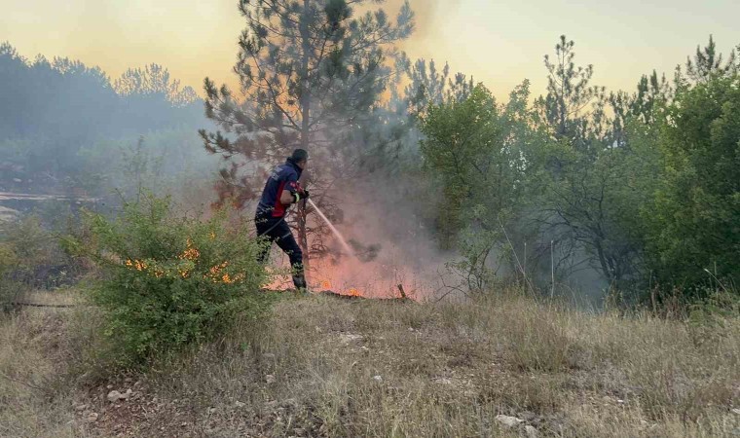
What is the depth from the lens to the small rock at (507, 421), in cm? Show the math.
Edges: (495, 418), (523, 423)
Actual size parallel to the image plane ≈ 15.8 cm
Size in the image = √((523 − 495)² + (423 − 418)²) = 28 px
Focal length ≈ 480 px
Depth = focal length × actual size ÷ size in the image = 480 × 15.8 ÷ 28 = 270.9 cm
